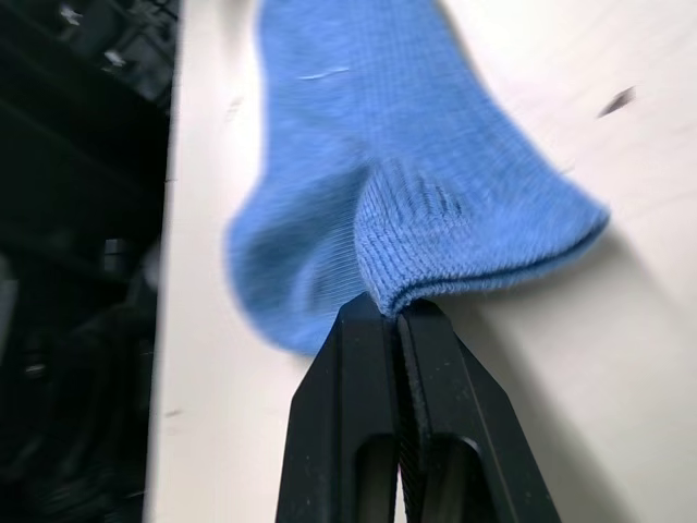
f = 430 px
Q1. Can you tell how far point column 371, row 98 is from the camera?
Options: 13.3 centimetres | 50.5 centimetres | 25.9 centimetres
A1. 13.3 centimetres

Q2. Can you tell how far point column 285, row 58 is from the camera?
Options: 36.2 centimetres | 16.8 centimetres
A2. 16.8 centimetres

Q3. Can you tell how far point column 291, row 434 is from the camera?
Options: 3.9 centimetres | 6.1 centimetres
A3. 6.1 centimetres

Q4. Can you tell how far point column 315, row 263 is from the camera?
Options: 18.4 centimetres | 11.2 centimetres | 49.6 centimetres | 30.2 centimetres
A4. 11.2 centimetres

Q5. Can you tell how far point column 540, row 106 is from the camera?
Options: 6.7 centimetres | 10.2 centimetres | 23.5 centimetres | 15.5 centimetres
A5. 10.2 centimetres

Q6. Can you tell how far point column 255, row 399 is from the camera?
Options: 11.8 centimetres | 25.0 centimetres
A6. 11.8 centimetres

